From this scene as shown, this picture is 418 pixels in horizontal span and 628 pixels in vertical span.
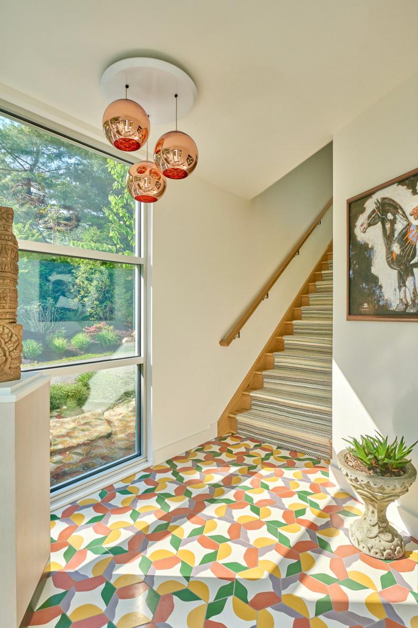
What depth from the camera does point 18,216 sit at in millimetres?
2207

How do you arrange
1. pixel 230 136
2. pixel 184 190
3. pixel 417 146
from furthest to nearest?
pixel 184 190, pixel 230 136, pixel 417 146

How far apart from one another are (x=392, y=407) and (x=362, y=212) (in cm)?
131

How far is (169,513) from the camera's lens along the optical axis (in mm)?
2295

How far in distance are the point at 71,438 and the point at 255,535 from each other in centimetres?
138

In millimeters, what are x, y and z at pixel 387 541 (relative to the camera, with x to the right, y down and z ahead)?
(956, 1216, 1909)

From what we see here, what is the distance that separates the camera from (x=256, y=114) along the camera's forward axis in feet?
7.77

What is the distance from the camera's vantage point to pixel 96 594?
1.64 meters

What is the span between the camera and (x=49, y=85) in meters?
2.02

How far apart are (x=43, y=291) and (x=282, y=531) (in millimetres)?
2096

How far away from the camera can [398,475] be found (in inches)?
74.3

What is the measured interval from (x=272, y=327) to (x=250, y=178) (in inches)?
74.9

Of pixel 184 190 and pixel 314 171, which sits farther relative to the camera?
pixel 314 171

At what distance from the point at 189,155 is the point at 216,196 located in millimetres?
1813

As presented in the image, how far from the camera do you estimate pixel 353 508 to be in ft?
7.72

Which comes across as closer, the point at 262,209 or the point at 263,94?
the point at 263,94

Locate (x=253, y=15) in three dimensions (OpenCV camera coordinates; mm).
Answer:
(200, -1326, 1587)

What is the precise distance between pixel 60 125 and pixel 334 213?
2.07 m

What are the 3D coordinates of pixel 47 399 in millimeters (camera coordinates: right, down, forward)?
(-821, 435, 1811)

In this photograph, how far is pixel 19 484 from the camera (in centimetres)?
141

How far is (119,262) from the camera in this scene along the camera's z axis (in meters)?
2.79

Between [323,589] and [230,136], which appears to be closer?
[323,589]

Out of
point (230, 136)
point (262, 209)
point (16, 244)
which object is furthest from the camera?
point (262, 209)
